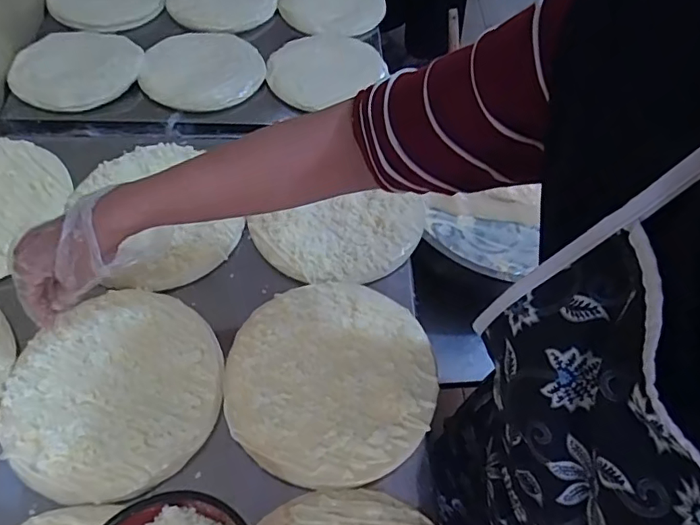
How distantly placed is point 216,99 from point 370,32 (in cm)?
33.8

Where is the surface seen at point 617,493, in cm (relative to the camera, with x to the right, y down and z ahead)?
(11.9, 10.2, 23.8)

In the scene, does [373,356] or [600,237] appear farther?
[373,356]

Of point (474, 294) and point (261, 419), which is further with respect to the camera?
point (474, 294)

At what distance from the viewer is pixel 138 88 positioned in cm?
84.9

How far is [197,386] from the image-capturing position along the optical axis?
1.665ft

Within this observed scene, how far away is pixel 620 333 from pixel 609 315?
2.2cm

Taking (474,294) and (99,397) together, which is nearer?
(99,397)

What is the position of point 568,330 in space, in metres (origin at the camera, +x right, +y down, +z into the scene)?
(0.111, 0.035, 0.273)

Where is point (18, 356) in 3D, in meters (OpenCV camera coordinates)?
(-0.322, 0.091, 0.519)

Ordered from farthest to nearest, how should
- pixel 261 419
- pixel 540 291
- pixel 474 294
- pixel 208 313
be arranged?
pixel 474 294
pixel 208 313
pixel 261 419
pixel 540 291

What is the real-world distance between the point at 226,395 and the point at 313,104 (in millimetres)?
532

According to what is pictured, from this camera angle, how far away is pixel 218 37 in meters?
0.927

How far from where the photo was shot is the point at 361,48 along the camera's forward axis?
0.946 meters

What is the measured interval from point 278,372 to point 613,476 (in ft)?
1.081

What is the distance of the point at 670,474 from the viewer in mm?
223

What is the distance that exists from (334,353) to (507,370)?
0.770ft

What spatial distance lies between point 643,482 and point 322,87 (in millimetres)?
775

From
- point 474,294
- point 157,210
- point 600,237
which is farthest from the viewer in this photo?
point 474,294

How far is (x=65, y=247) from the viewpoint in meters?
0.431

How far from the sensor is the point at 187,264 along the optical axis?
0.583 meters

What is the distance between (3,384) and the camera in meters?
0.501

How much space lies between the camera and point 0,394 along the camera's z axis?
49.8cm
